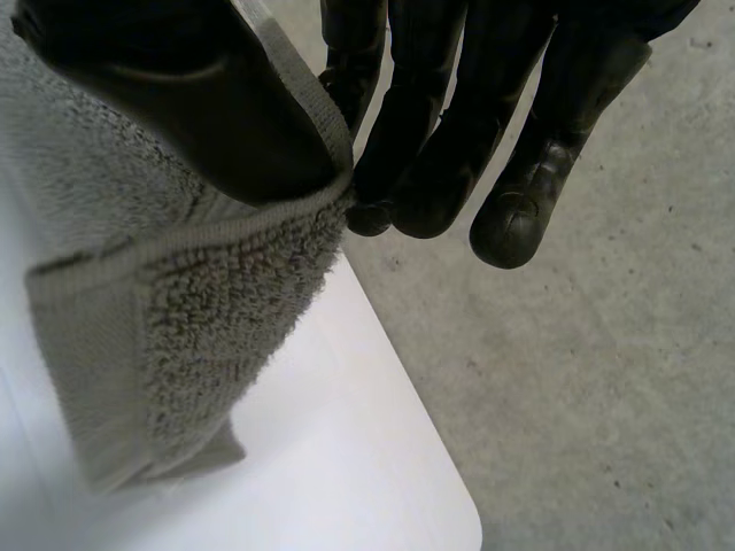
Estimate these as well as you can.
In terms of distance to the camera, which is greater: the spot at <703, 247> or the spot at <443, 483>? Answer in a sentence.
When the spot at <703, 247> and the spot at <443, 483> are compared by camera distance, the farther is the spot at <443, 483>.
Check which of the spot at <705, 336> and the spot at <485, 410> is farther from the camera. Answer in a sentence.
Between the spot at <705, 336> and the spot at <485, 410>, the one lying at greater depth is the spot at <485, 410>.
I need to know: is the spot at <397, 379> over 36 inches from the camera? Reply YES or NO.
NO
